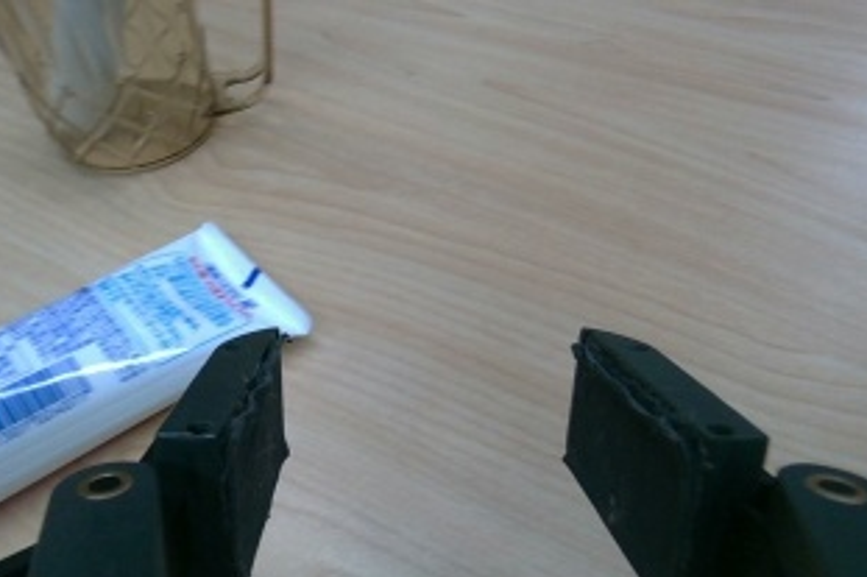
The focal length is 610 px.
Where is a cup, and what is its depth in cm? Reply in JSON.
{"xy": [107, 57], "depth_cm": 22.1}
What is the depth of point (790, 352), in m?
0.19
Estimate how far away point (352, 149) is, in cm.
25.3
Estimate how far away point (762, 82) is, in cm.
27.8
